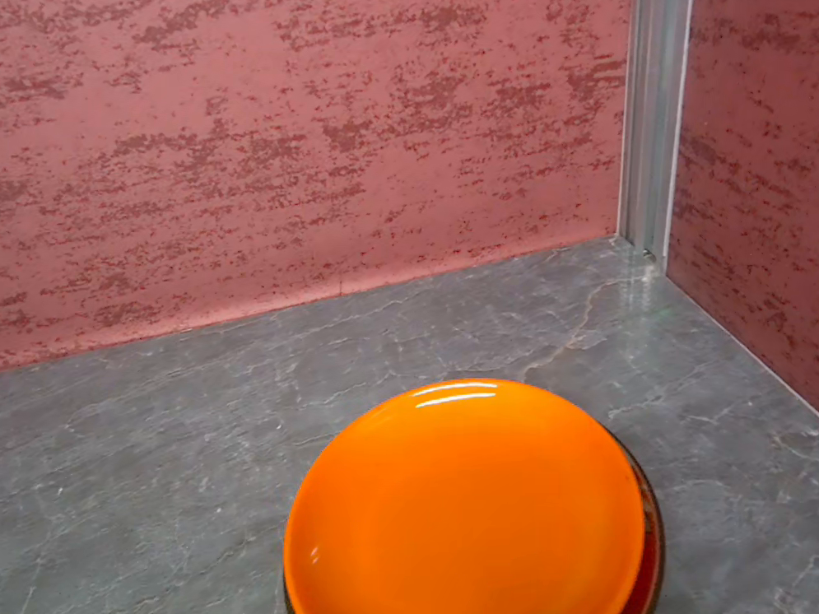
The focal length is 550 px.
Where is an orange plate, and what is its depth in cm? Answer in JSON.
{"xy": [466, 523], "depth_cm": 25.3}
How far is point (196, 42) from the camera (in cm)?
38.4
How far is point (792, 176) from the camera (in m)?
0.340
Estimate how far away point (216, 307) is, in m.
0.492
